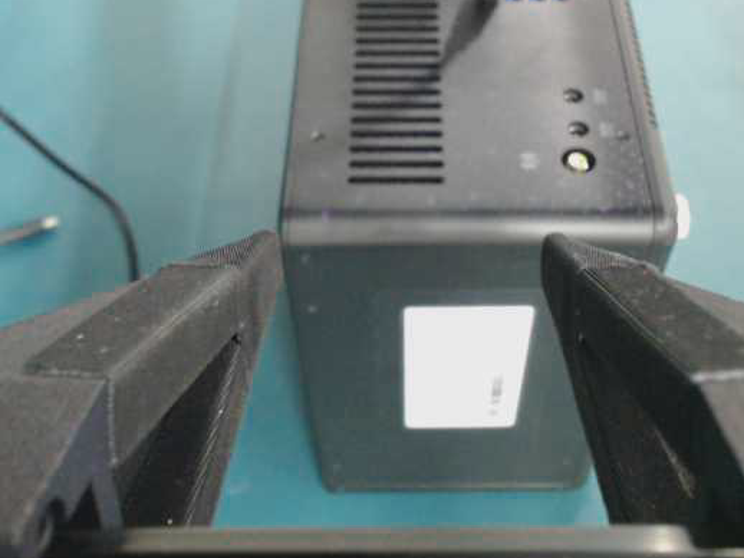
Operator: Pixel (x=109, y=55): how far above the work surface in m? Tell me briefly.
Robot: Its height is 0.000 meters.
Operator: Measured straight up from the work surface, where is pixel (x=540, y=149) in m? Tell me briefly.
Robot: It's 0.189 meters up.
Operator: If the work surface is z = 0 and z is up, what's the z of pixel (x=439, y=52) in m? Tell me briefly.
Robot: It's 0.189 meters up.
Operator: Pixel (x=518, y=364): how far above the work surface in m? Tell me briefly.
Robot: It's 0.114 meters up.
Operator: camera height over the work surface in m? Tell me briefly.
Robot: It's 0.396 meters up.
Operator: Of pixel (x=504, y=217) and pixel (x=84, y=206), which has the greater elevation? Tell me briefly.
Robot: Pixel (x=504, y=217) is higher.
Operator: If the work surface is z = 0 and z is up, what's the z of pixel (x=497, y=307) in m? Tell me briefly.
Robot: Its height is 0.148 meters.
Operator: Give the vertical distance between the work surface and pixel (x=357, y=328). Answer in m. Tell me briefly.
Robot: Its height is 0.135 meters.
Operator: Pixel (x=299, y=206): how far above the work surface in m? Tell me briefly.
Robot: It's 0.186 meters up.
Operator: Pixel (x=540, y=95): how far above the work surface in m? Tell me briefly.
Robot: Its height is 0.189 meters.
